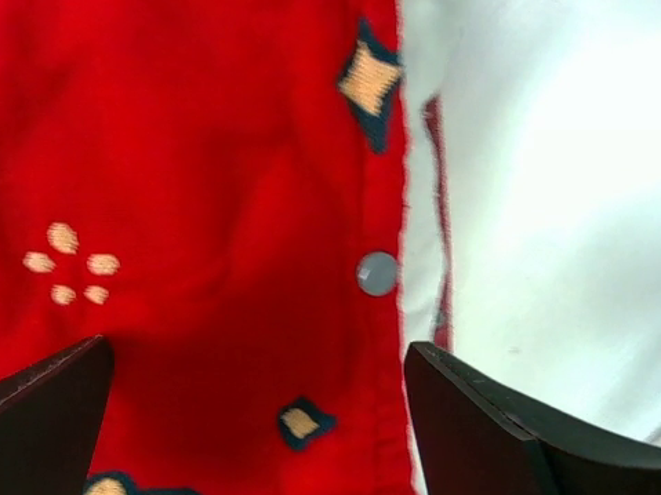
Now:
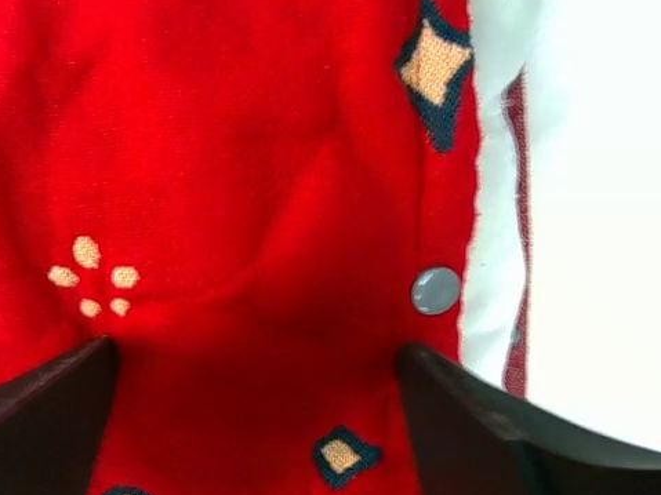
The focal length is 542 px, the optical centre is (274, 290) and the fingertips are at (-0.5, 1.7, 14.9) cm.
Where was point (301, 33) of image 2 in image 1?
[258, 53]
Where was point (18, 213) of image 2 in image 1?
out of view
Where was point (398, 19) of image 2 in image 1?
[338, 42]
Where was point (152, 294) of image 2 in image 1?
[130, 281]
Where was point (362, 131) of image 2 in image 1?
[307, 135]
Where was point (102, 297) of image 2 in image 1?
[79, 283]
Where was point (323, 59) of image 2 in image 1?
[277, 76]
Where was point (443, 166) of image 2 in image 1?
[379, 166]
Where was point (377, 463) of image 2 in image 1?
[332, 430]
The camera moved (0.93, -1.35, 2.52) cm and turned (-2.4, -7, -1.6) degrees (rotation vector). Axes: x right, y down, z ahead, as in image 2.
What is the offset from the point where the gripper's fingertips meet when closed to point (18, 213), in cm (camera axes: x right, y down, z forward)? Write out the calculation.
Match in image 1: out of view, so can't triangulate
Depth ≈ 13.4 cm
Right of the camera = (x - centre x) × depth / focal length = (18 - 274) × 13.4 / 542 = -6.3 cm
Down from the camera = (y - centre y) × depth / focal length = (213 - 290) × 13.4 / 542 = -1.9 cm
From the fingertips = (right, down, depth) - fingertips = (-6.3, -1.9, 13.4) - (-0.5, 1.7, 14.9) = (-5.8, -3.6, -1.5) cm
Between the fingers? no
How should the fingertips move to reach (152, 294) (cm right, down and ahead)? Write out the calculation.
Match in image 1: (130, 281)
Lens distortion: small
Without the rotation = (130, 281) rotated by (2.4, 7, 1.6) degrees = (199, 256)
Parallax in x = 199 - 152 = 47 px
Pixels from centre = 199 - 274 = -75 px
Depth = (focal length × move right - pixels from centre × move ahead) / parallax = (542 × 0.93 - (-75) × 2.52) / 47 = (504.06 - (-189)) / 47 = 693.06 / 47 = 14.7 cm
Right of the camera = (x - centre x) × depth / focal length = (152 - 274) × 14.7 / 542 = -3.3 cm
Down from the camera = (y - centre y) × depth / focal length = (294 - 290) × 14.7 / 542 = 0.1 cm
From the fingertips = (right, down, depth) - fingertips = (-3.3, 0.1, 14.7) - (-0.5, 1.7, 14.9) = (-2.8, -1.6, -0.2) cm
Between the fingers? maybe
